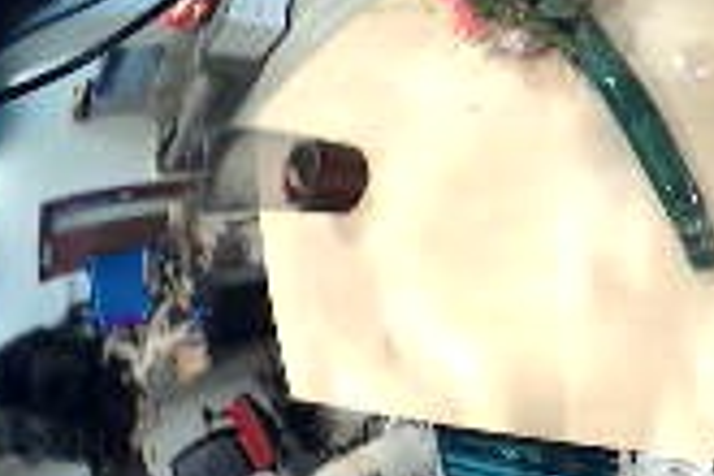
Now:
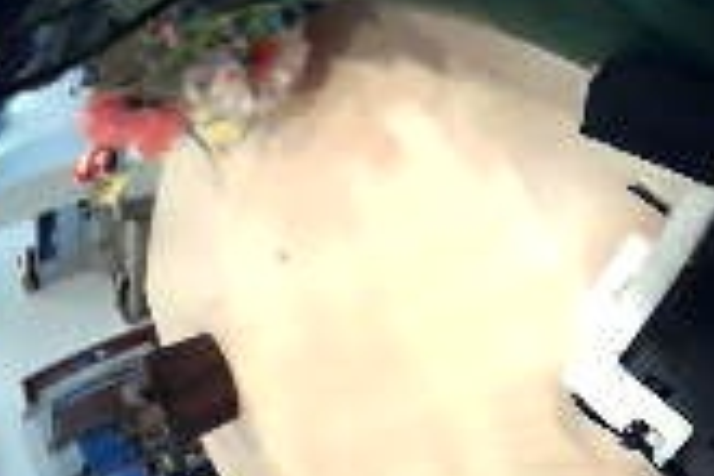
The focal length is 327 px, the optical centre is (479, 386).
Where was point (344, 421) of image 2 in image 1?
[473, 201]
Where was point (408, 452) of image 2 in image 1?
[512, 218]
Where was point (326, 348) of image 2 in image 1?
[484, 158]
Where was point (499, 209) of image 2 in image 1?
[600, 122]
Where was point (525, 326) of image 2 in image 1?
[596, 163]
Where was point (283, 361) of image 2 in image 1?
[439, 164]
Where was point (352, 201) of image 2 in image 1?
[535, 98]
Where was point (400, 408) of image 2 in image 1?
[519, 193]
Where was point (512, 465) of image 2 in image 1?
[570, 224]
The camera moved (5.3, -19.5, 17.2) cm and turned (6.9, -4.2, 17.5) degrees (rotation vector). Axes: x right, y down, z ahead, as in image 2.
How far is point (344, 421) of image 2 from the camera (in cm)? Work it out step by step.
Same point in image 1: (473, 201)
Lens distortion: too large to triangulate
Depth by eye ≈ 21.6 cm
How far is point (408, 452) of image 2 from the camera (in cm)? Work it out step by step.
Same point in image 1: (512, 218)
Lens distortion: too large to triangulate
Depth by eye ≈ 19.3 cm
